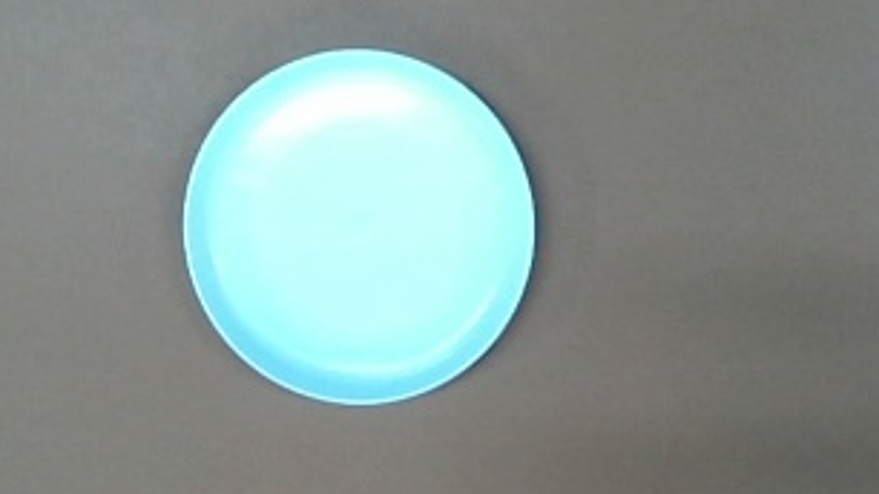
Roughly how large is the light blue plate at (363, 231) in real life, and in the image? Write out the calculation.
Real span ≈ 18.6 cm
Opposite edges: (359, 50), (359, 403)
Span in pixels = 403 − 50 = 353 px
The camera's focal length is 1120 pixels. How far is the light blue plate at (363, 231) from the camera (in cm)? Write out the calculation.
Depth = focal length × real span ÷ span in pixels = 1120 × 18.6 ÷ 353 = 59.0 cm
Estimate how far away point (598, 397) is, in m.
0.607
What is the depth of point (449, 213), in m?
0.590
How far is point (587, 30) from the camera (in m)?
0.572
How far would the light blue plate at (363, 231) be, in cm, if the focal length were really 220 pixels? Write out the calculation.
Depth = focal length × real span ÷ span in pixels = 220 × 18.6 ÷ 353 = 11.6 cm
